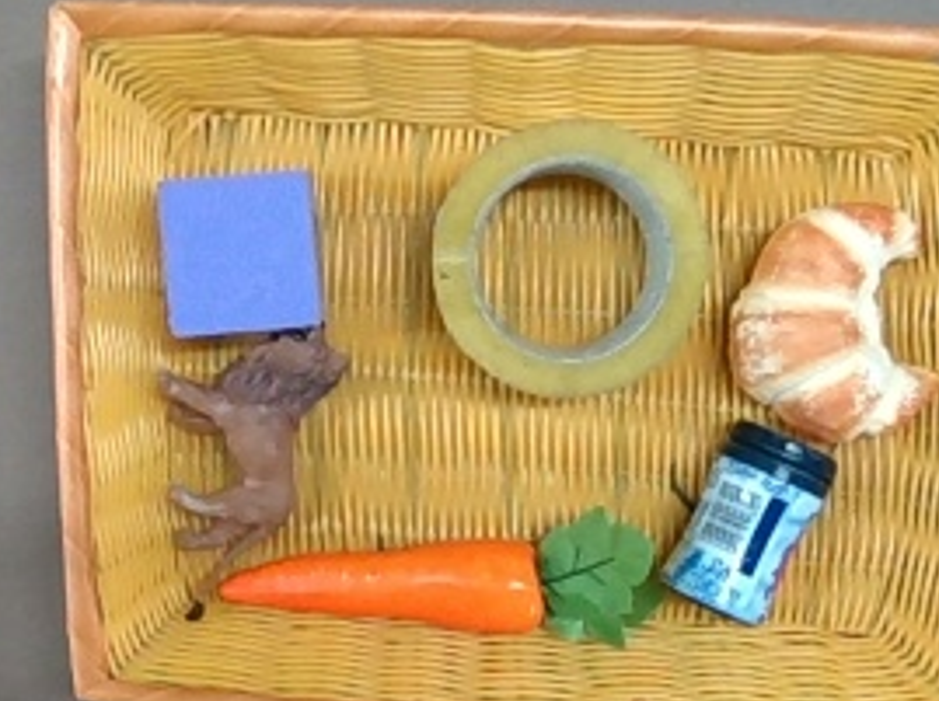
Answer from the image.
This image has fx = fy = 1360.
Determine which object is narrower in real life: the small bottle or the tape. small bottle
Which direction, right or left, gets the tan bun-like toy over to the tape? left
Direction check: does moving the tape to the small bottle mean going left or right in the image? right
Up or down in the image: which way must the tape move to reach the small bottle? down
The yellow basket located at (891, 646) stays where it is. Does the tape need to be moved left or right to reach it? right
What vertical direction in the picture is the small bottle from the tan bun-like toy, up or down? down
